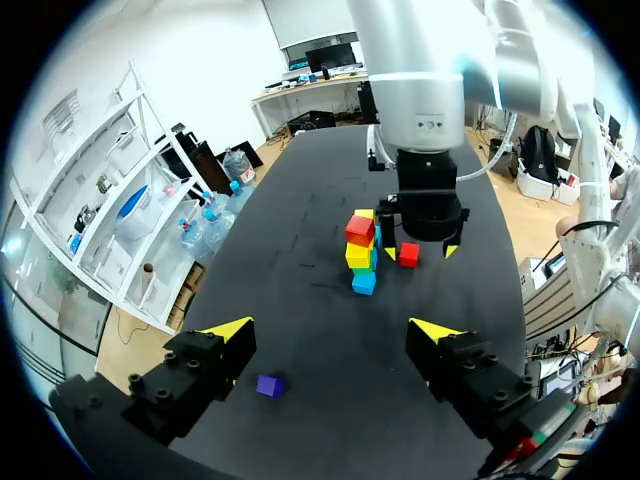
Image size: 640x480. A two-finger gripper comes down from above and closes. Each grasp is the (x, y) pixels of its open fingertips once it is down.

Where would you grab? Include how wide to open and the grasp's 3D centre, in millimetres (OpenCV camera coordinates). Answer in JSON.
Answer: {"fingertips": [[256, 379], [291, 392]], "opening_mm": 66, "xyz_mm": [-89, 224, 270]}

